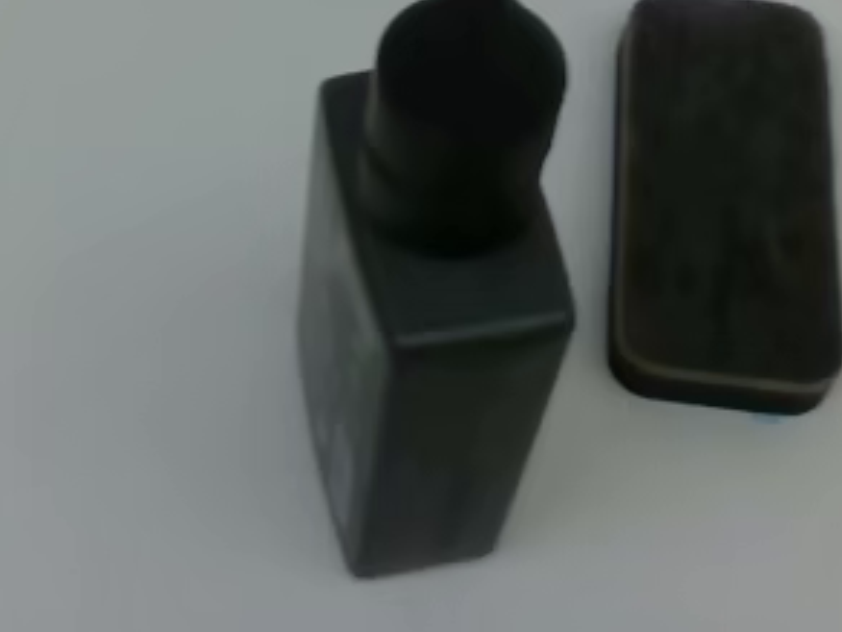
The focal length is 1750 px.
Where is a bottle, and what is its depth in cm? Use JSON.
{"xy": [433, 318], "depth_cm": 29.9}
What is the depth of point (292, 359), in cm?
41.2
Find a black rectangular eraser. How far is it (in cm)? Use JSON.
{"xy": [722, 203], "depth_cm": 41.2}
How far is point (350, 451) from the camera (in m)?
0.351
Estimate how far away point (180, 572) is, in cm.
38.2
